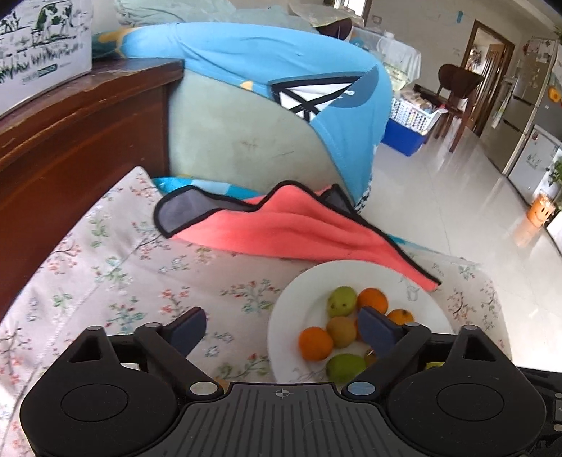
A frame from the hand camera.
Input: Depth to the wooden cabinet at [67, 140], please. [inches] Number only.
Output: 7.6
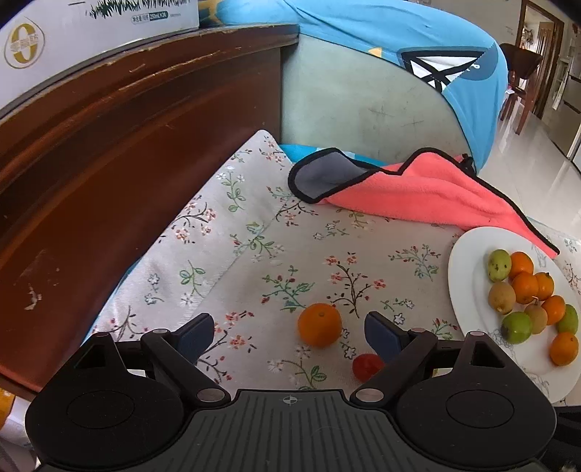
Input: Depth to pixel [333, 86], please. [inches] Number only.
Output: 12.5
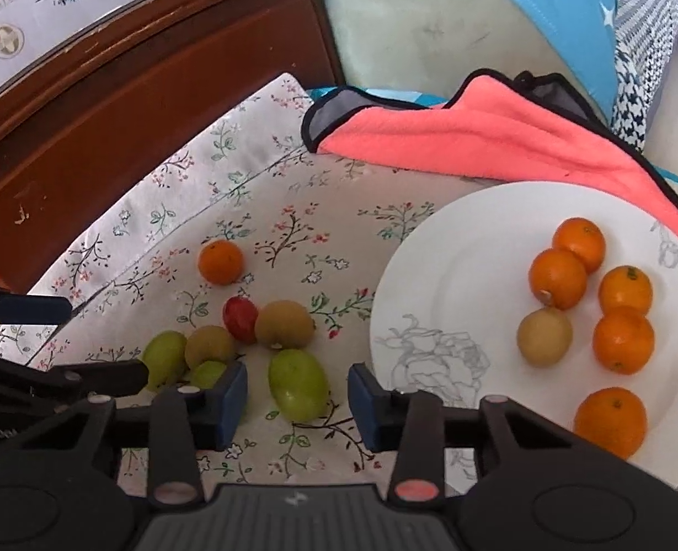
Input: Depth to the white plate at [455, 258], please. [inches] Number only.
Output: 9.0
